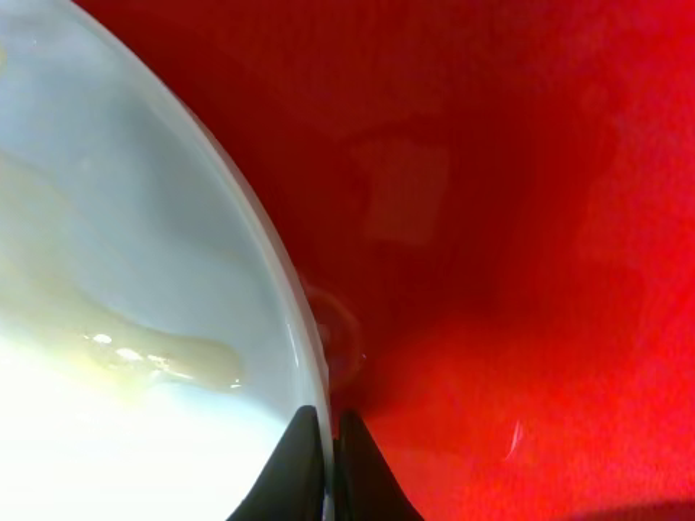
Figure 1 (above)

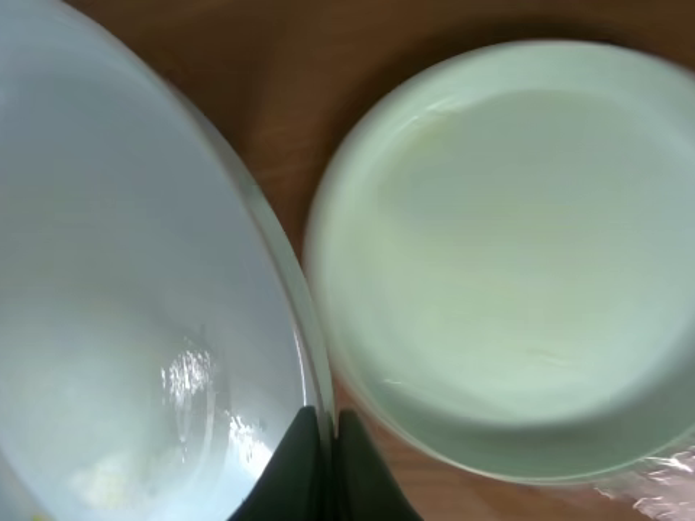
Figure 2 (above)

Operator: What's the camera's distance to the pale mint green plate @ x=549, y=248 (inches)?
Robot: About 8.5 inches
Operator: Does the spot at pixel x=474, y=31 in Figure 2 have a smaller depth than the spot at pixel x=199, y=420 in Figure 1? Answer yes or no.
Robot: No
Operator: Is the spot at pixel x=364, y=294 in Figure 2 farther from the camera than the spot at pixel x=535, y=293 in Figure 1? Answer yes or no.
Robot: Yes
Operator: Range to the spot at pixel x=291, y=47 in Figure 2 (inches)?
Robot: About 9.8 inches
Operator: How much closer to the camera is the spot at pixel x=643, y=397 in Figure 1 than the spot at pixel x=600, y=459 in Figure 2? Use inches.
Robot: 5.1 inches
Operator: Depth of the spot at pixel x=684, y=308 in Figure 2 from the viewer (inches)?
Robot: About 8.1 inches
